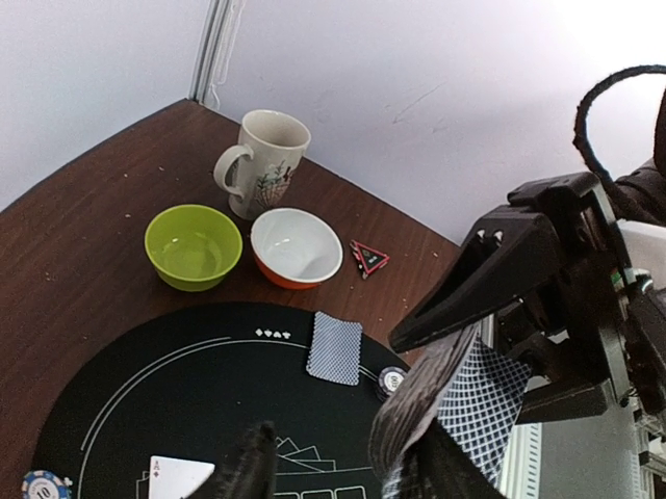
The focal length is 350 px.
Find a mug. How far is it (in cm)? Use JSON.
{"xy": [255, 177], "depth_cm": 42.8}
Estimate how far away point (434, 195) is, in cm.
67.4
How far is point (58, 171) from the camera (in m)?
0.396
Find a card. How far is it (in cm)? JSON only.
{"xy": [177, 478], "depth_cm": 25.2}
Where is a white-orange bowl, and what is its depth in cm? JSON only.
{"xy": [297, 248], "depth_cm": 46.3}
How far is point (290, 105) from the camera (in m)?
0.652
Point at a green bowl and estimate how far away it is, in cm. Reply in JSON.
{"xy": [193, 241], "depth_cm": 41.0}
